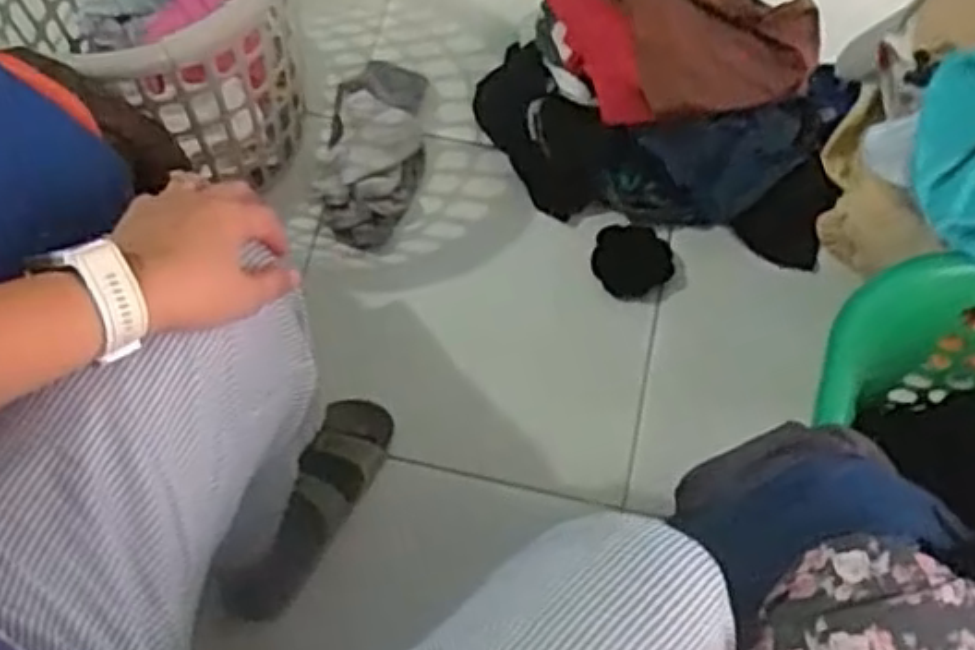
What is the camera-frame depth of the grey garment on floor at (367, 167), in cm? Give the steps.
Opposite edges: (394, 63), (355, 250)
Real size across the view ≈ 22.3 cm
Apparent size = √((394 − 355)² + (250 − 63)²) = 191 px
Focal length ≈ 1040 px
Distance = focal length × real size ÷ apparent size = 1040 × 22.3 ÷ 191 = 121.4 cm
